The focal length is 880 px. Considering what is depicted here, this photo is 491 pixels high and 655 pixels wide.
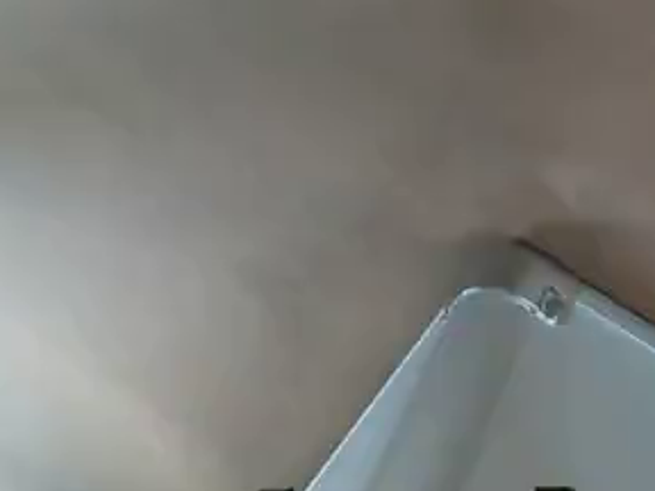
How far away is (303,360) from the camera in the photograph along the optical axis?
0.942 ft

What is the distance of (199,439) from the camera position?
34.8 centimetres

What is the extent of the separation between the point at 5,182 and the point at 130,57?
82mm

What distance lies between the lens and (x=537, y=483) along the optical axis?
0.164 metres

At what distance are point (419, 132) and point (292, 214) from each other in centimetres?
5.2

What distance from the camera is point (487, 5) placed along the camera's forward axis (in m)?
0.180

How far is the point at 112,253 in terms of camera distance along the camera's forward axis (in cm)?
29.4

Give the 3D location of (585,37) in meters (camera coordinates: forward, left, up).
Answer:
(0.174, -0.053, 0.043)

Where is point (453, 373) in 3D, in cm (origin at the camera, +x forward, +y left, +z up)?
(17.7, -2.6, -2.6)

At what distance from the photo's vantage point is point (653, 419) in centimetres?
18.3

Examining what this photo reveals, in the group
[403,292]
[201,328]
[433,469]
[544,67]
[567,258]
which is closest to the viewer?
[433,469]

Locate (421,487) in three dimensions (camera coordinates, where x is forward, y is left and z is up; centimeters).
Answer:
(15.7, -1.7, -4.3)

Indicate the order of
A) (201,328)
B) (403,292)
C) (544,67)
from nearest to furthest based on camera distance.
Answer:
1. (544,67)
2. (403,292)
3. (201,328)

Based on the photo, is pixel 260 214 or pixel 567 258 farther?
pixel 260 214

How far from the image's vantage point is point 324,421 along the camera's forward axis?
0.305 m

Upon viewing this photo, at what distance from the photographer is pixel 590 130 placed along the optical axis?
188 mm

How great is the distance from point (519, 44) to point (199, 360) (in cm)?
17.5

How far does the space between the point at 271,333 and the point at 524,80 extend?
0.131m

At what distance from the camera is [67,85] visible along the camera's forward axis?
25.2 centimetres

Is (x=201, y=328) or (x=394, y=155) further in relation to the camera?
(x=201, y=328)

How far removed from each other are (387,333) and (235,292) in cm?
5.1

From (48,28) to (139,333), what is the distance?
0.116 meters

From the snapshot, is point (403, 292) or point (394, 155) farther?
point (403, 292)
